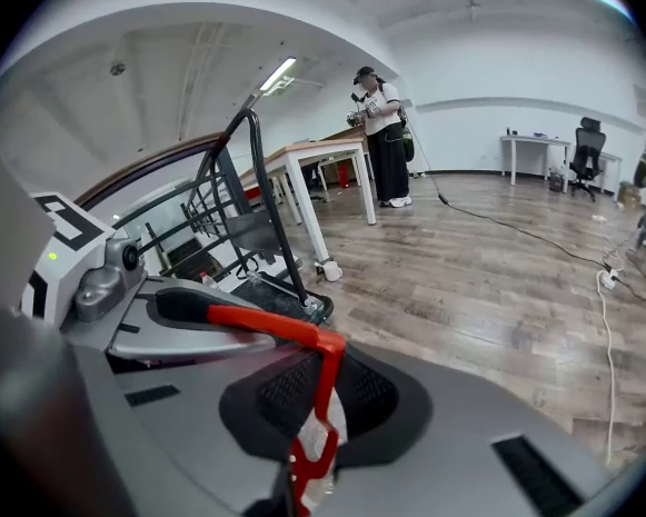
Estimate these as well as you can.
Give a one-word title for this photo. Workspace
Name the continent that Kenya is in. Africa
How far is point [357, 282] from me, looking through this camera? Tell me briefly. 90.9 centimeters or so.
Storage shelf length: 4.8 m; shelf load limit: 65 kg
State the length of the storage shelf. 4.8 m
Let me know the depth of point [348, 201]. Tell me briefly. Roughly 263.3 centimeters from the viewpoint.
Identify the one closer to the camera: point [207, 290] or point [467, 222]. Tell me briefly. Point [207, 290] is nearer.
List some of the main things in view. Person, tables, office chair, cables, metal railing
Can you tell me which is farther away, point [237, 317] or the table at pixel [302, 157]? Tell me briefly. the table at pixel [302, 157]
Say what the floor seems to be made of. Wood or wood-look planks
